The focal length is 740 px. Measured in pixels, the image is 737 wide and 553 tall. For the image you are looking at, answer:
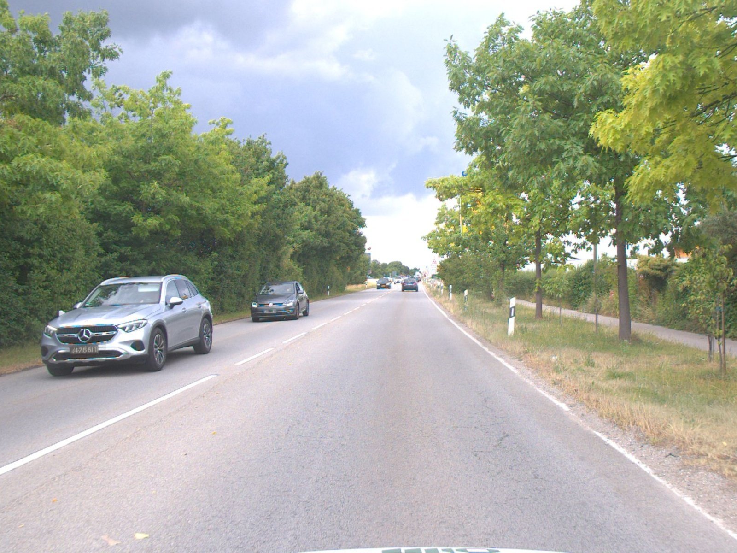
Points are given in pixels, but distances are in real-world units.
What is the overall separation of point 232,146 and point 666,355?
26.8 m

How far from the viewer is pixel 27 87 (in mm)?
16547

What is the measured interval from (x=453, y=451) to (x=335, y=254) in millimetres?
63663

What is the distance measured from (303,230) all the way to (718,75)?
46529mm

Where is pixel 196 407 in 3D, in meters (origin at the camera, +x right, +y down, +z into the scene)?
(-1.97, 1.43, 8.66)

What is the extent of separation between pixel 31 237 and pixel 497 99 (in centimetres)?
1252

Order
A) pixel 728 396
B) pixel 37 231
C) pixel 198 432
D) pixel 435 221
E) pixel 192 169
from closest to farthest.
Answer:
pixel 198 432, pixel 728 396, pixel 37 231, pixel 192 169, pixel 435 221

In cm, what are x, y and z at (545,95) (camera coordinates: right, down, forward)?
(347, -340, 1446)

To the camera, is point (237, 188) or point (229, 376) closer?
point (229, 376)

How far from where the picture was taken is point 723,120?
795 cm

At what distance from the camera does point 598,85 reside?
1284 cm

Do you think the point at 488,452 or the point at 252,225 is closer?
the point at 488,452

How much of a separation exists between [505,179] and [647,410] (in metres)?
9.13

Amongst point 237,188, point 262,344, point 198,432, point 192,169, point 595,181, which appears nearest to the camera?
point 198,432

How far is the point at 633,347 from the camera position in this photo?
1429 centimetres

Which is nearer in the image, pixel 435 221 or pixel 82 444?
pixel 82 444

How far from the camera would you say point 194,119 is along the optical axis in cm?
2904

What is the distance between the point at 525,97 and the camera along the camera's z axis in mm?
14165

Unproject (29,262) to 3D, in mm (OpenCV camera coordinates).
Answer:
(-8360, -330, 18734)

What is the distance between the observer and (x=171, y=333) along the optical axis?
1377 centimetres

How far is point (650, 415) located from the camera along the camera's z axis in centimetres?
713

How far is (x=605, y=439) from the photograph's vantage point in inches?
268

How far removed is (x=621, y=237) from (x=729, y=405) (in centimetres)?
637
